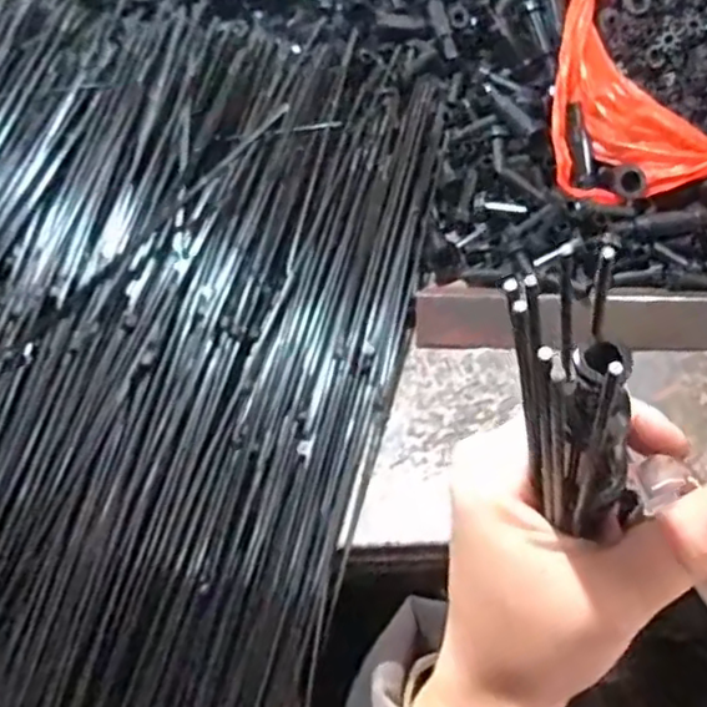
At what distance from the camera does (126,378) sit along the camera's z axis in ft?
1.64

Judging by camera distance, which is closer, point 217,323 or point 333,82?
point 217,323

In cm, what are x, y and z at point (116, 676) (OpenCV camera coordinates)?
(-11.0, 15.8, 45.6)

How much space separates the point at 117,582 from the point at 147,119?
293 mm

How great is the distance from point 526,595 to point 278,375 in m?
0.30

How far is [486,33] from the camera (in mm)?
606

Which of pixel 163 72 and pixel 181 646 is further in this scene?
pixel 163 72

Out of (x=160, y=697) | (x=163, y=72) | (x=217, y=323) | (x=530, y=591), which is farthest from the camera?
(x=163, y=72)

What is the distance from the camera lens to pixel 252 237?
53.2 cm

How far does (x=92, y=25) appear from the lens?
601mm

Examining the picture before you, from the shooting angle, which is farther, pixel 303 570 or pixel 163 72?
pixel 163 72

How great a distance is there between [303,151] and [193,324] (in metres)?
0.15

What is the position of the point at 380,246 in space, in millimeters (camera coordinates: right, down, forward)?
(23, -78, 549)

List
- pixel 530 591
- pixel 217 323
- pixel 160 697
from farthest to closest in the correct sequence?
pixel 217 323
pixel 160 697
pixel 530 591

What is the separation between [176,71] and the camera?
22.30 inches

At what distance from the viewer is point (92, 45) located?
58.6 cm

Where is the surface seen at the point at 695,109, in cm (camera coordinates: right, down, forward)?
(25.0, -17.9, 51.3)

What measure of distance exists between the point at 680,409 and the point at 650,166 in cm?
17.5

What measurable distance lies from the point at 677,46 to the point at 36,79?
0.45m

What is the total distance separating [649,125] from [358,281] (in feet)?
0.77

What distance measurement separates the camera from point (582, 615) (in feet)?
0.71

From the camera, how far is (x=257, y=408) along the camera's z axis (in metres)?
0.50

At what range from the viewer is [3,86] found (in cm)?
55.8
